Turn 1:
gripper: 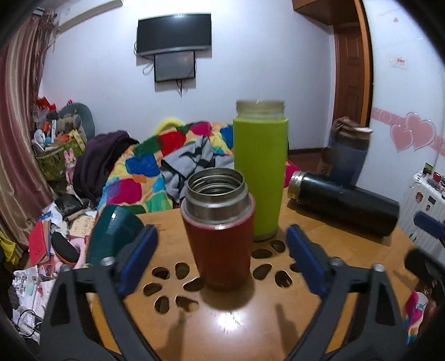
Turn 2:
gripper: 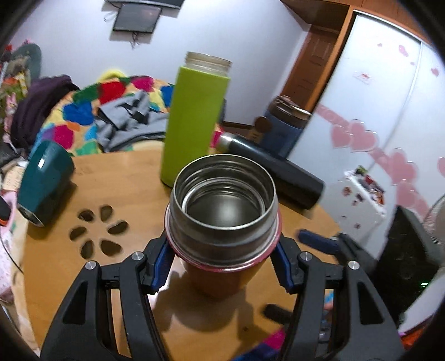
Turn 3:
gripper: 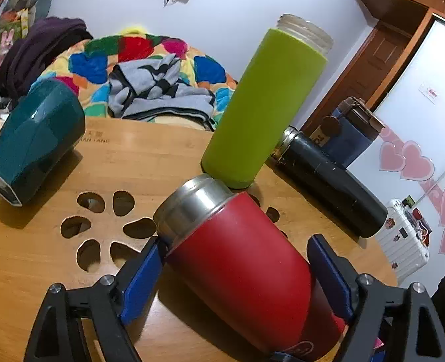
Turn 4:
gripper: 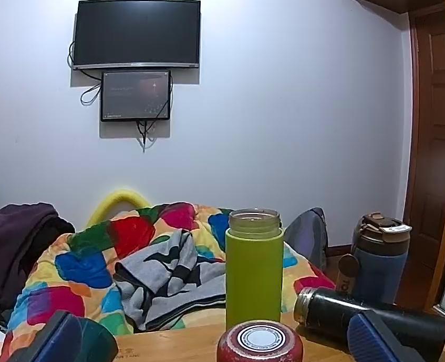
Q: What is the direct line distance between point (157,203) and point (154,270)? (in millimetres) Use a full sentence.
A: In the real scene, point (157,203) and point (154,270) are separated by 1233 millimeters, point to point.
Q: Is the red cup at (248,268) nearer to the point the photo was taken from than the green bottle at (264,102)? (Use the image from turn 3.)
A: yes
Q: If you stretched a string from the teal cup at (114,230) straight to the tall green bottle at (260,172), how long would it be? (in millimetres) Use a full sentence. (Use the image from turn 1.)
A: The vector from the teal cup at (114,230) to the tall green bottle at (260,172) has a length of 185 millimeters.
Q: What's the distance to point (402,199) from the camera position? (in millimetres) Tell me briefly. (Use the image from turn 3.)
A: The image puts point (402,199) at a depth of 946 millimeters.
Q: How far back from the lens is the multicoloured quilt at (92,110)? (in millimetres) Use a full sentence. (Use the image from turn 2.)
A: The camera is separated from the multicoloured quilt at (92,110) by 509 millimeters.
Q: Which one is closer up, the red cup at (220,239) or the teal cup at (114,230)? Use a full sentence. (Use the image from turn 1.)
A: In the comparison between the red cup at (220,239) and the teal cup at (114,230), the closer to the camera is the red cup.
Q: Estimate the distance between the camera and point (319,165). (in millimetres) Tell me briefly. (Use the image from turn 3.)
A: The camera depth at point (319,165) is 256 millimeters.
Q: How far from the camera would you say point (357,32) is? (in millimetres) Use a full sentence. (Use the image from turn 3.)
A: Relative to the camera, point (357,32) sits at a depth of 1583 millimeters.
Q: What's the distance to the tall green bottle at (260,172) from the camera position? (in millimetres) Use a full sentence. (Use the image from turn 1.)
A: From the lens, the tall green bottle at (260,172) is about 180 millimeters away.
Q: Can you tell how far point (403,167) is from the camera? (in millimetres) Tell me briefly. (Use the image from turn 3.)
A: Looking through the camera, point (403,167) is about 961 millimeters away.
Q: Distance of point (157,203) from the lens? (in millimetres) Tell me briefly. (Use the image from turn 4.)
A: The depth of point (157,203) is 1980 millimeters.
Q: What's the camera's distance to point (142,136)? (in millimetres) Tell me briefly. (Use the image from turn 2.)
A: The camera is separated from point (142,136) by 450 millimeters.
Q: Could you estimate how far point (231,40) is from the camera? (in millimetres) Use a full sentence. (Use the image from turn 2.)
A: The estimated depth of point (231,40) from the camera is 1463 millimeters.
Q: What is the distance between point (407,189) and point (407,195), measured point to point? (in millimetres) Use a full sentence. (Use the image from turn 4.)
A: In the real scene, point (407,189) and point (407,195) are separated by 46 millimeters, point to point.
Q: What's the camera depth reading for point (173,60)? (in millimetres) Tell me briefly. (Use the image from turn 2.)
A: Point (173,60) lies at roughly 1392 millimeters from the camera.
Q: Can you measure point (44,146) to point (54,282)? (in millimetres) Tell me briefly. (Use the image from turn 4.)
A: Point (44,146) and point (54,282) sit about 1289 millimeters from each other.
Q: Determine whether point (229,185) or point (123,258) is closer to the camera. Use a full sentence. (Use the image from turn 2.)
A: For point (229,185) versus point (123,258), closer to the camera is point (229,185).
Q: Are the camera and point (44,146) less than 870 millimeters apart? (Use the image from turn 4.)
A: no
